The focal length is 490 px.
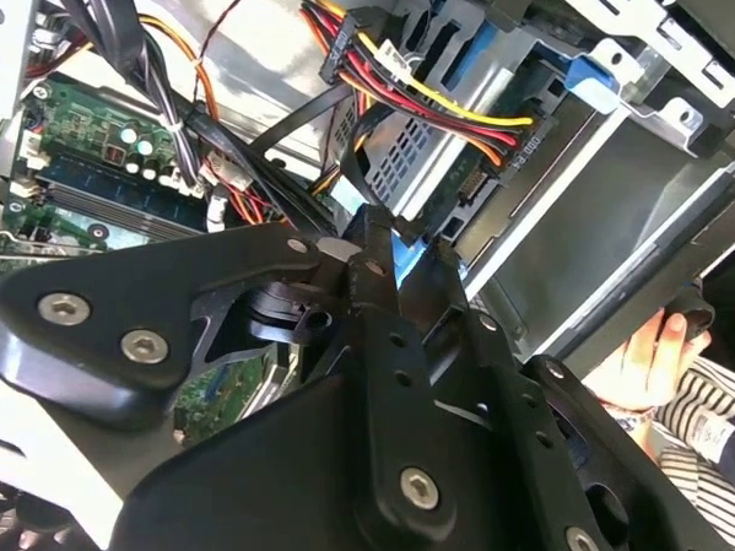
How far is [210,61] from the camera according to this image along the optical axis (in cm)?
26.4

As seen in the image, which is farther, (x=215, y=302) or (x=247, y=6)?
(x=247, y=6)

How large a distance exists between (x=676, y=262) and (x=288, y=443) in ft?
0.535

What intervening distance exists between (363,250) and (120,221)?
21.9cm

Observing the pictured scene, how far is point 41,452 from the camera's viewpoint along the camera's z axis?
0.066 m

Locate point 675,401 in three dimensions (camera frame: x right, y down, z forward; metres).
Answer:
(0.436, 0.179, 0.682)

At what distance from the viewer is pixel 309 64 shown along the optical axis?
0.900 ft

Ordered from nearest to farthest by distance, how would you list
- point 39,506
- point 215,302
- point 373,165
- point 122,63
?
point 215,302 → point 122,63 → point 373,165 → point 39,506

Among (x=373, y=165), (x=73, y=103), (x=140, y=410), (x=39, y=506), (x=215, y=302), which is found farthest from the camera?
(x=39, y=506)

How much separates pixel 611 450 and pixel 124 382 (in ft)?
0.291

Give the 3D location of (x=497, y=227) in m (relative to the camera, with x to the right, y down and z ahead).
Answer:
(0.047, -0.017, 0.176)

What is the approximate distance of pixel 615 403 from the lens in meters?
0.484

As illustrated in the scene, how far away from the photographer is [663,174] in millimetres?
189

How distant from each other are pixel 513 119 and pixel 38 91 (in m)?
0.232

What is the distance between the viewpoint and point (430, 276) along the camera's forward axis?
13.8cm

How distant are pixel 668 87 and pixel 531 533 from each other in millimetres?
147

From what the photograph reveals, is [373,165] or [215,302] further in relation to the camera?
[373,165]

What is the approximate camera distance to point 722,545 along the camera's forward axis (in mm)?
81

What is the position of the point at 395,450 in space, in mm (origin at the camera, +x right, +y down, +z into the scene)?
(4, 24, 66)

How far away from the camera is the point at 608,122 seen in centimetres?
15.6

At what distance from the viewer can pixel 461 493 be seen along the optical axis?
73mm

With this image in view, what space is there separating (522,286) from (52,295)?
22.4cm

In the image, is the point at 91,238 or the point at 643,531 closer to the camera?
the point at 643,531
